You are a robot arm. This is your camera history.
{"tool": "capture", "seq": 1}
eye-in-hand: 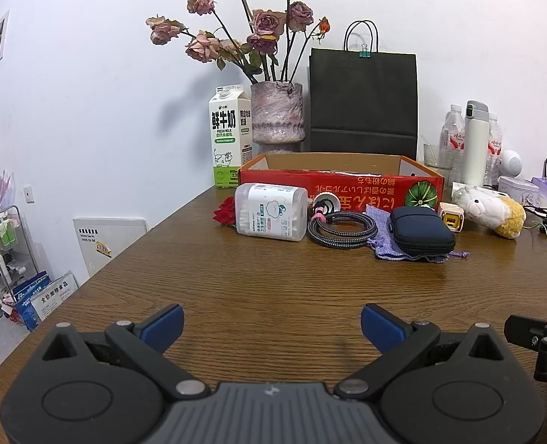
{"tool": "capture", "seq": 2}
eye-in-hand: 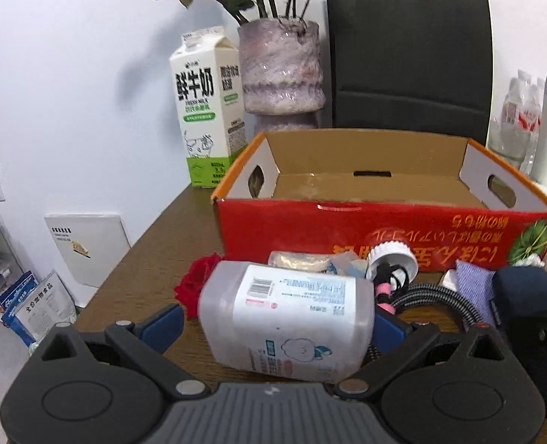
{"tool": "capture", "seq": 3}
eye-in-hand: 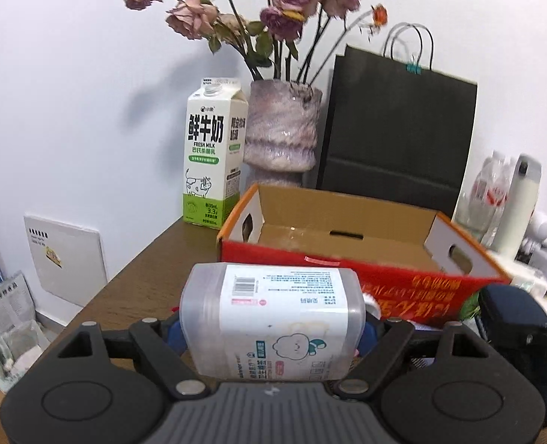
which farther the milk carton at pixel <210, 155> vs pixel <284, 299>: The milk carton at pixel <210, 155>.
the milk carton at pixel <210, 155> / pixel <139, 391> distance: 37.4 cm.
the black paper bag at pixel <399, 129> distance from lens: 41.8 cm.
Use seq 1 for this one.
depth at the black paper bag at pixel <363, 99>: 57.6 cm.
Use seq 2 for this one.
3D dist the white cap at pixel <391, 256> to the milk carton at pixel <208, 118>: 28.4 cm.
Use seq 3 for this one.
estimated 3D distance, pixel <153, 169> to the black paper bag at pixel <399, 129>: 53.2 cm.
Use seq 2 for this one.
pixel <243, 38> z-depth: 34.8 cm.
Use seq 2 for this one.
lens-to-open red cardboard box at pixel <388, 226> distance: 19.2 cm.
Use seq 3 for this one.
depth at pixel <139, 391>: 5.1 cm.
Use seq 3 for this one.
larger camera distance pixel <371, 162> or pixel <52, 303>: Pixel <52, 303>.
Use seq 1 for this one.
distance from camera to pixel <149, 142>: 82.0 cm.
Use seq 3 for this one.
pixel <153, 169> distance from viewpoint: 61.1 cm.
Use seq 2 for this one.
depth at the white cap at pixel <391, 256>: 18.9 cm.
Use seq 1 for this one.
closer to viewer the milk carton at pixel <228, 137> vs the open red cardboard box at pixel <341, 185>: The open red cardboard box.
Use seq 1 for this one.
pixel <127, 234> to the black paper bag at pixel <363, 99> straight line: 90.7 cm.
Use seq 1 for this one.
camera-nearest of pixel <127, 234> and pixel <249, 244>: Pixel <249, 244>.
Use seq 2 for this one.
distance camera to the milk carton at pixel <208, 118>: 34.6 cm.
